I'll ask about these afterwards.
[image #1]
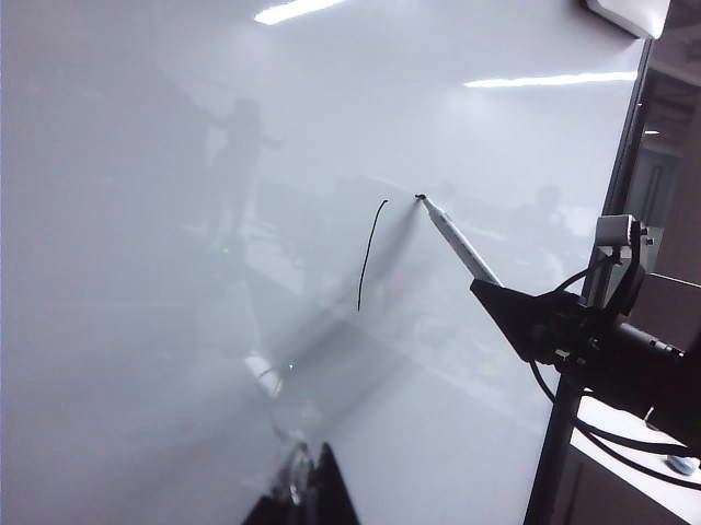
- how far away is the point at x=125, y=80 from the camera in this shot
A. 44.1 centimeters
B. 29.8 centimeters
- B.
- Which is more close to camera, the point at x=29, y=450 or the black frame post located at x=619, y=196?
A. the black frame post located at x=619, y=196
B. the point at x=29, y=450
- B.
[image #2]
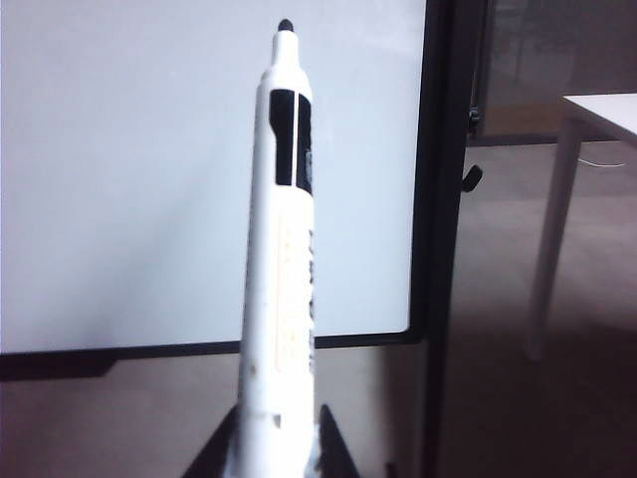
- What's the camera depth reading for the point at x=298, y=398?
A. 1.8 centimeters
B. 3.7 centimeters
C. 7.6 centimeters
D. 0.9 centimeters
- C.
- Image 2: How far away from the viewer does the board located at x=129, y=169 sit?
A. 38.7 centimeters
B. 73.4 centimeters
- A.
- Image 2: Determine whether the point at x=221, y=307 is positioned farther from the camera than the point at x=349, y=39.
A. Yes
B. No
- A.
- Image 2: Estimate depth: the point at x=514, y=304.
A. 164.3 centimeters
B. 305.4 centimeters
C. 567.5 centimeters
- A.
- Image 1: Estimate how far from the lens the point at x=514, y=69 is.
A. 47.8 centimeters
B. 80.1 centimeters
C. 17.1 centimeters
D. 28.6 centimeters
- A.
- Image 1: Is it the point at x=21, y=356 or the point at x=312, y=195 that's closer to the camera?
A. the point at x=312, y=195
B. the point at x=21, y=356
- B.
